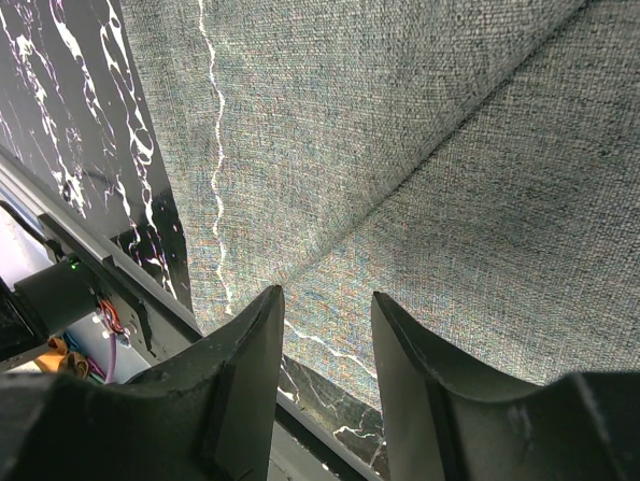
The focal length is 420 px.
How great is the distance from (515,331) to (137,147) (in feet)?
0.770

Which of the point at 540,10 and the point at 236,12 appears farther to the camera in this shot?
the point at 236,12

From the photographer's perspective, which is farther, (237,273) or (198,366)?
(237,273)

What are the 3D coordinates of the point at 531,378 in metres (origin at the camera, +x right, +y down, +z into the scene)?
(0.075, 0.048, 0.145)

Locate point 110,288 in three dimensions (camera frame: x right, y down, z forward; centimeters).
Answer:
(-20.5, 4.7, 41.3)

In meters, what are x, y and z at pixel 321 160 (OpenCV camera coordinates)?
(0.000, -0.030, 0.159)

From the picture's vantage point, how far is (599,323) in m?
0.120

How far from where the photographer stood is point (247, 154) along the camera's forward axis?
185 mm

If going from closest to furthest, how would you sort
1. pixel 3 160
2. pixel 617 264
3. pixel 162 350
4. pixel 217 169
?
pixel 617 264 < pixel 217 169 < pixel 162 350 < pixel 3 160

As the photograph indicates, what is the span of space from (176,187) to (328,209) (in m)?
0.104

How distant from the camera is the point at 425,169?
0.445ft

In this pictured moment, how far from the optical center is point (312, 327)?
0.728ft

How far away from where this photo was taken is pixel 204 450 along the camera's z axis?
0.061m

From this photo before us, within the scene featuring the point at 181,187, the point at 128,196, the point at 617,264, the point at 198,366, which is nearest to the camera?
the point at 198,366

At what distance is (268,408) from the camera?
11.7cm

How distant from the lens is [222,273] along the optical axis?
247mm

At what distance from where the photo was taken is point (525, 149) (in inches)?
4.45

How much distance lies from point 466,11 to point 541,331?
0.099 meters

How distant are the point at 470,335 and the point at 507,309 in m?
0.021

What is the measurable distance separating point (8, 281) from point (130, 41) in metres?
0.688

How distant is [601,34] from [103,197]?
1.126 ft

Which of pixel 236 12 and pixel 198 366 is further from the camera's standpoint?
pixel 236 12

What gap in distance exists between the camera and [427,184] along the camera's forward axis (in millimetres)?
137
